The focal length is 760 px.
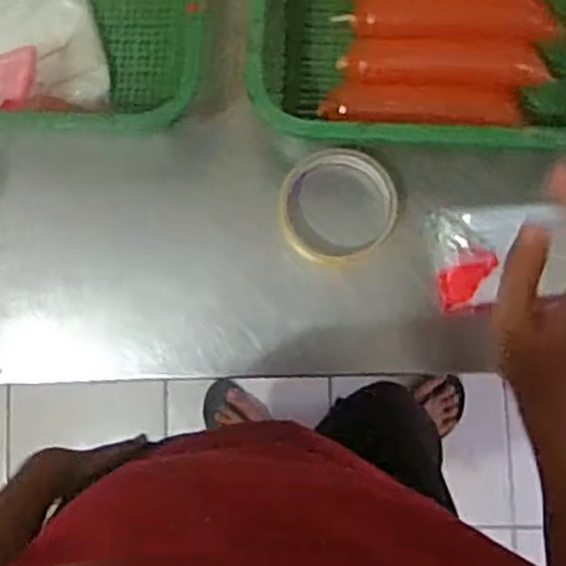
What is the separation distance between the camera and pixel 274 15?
61.4 centimetres

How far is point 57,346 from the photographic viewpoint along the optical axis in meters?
0.607

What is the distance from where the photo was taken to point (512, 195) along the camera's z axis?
0.569 m

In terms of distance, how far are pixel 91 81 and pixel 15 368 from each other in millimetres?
238

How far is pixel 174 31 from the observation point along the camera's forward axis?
629 millimetres

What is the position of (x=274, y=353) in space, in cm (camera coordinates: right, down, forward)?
(-0.9, 5.6, 61.0)

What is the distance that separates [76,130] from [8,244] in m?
0.111

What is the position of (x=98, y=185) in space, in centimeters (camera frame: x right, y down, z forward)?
(-15.5, -8.2, 62.0)

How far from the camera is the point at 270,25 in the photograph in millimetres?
613

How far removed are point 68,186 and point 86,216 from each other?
0.029m

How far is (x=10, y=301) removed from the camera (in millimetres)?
602

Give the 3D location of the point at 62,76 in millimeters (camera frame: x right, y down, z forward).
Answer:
(-171, -160, 567)

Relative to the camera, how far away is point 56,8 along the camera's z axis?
0.599m

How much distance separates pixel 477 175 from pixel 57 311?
34.5 cm

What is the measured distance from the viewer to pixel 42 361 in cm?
60.1

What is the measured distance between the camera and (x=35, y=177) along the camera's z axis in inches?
24.06
